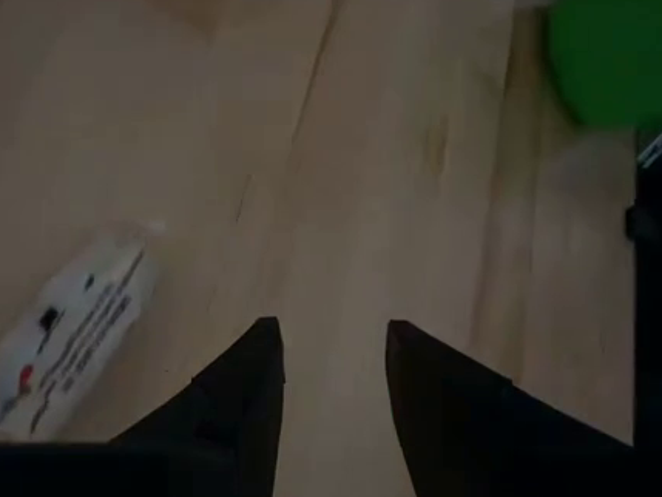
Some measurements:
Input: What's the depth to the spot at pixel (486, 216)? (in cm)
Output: 29.5 cm.
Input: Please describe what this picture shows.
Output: The picture is a dim view of a wooden surface, with two dark gripper fingers at the bottom, a white printed wrapper or packet at the left, and part of a green object at the upper right.
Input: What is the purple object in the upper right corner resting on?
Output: The object in the upper right corner is green rather than purple, and it appears to be over a wooden surface.
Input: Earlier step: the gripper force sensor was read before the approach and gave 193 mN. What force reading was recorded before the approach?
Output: 193 mN
